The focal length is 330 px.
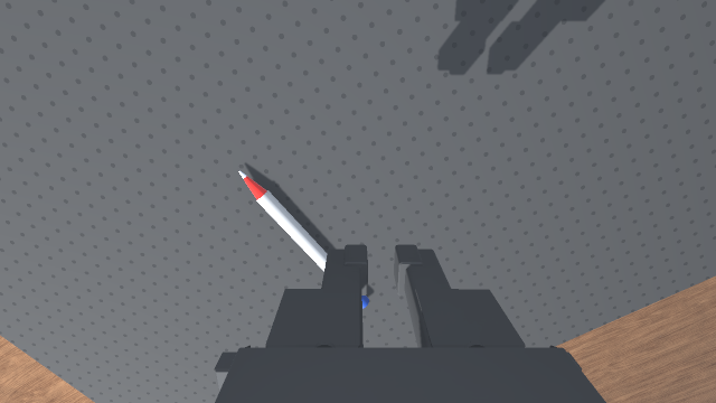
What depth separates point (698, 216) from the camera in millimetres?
234

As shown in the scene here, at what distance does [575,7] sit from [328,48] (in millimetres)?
141

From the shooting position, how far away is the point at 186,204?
0.225 metres

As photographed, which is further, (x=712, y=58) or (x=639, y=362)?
(x=639, y=362)

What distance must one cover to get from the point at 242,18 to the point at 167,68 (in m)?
0.054

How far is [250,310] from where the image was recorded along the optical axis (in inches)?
10.26

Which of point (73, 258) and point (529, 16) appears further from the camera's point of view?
point (73, 258)

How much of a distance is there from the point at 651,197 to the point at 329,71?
0.238 m

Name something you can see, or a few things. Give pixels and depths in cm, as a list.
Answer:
- pen (290,225): 22.1 cm

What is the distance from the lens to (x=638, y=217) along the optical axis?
234 mm

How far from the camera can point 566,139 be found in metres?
0.212

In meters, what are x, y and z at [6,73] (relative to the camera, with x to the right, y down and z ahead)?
(-0.208, -0.076, 0.192)

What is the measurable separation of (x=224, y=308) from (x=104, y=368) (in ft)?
0.427

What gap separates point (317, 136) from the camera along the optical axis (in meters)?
0.208

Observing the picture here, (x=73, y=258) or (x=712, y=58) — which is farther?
(x=73, y=258)

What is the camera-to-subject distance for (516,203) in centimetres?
22.8

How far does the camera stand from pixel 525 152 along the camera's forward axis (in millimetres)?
215

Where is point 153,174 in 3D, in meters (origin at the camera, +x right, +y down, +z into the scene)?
(-0.136, -0.018, 0.217)
